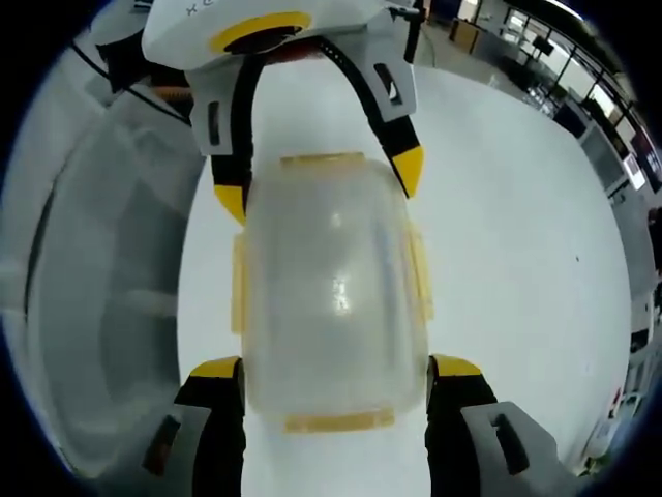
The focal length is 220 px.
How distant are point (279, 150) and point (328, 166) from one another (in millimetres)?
120

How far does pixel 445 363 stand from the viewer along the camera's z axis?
3.38 inches

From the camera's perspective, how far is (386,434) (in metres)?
0.15

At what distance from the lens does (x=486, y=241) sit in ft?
0.68

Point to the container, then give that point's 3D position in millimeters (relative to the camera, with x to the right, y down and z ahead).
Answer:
[331,290], at (-2, 22, 133)

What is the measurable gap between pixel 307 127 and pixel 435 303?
0.26 meters

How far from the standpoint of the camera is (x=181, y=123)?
0.701 feet

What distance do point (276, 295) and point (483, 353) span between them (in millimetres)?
205

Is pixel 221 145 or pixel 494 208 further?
pixel 494 208

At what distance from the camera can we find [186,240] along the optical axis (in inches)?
8.22

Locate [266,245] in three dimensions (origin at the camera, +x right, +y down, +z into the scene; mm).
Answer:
(-45, -5, 141)

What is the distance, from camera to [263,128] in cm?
26.1

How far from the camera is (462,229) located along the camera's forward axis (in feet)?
0.69

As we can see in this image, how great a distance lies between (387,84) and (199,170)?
27.8 cm

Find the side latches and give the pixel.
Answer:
[418, 269]

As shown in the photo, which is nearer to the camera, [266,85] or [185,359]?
[185,359]

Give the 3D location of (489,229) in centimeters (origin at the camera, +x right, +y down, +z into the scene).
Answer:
(18.4, -2.9, 21.1)

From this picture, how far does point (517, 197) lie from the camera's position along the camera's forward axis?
0.23 m
